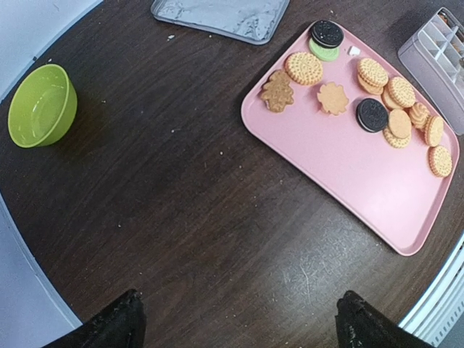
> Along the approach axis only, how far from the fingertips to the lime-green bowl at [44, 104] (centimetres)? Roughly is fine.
22
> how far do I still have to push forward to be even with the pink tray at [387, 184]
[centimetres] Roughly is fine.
19
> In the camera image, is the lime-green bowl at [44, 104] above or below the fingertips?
above
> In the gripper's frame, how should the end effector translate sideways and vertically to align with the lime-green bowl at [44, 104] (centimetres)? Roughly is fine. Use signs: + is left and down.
+28, -8
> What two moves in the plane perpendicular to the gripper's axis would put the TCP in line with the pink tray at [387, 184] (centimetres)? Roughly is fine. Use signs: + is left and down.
-19, +3
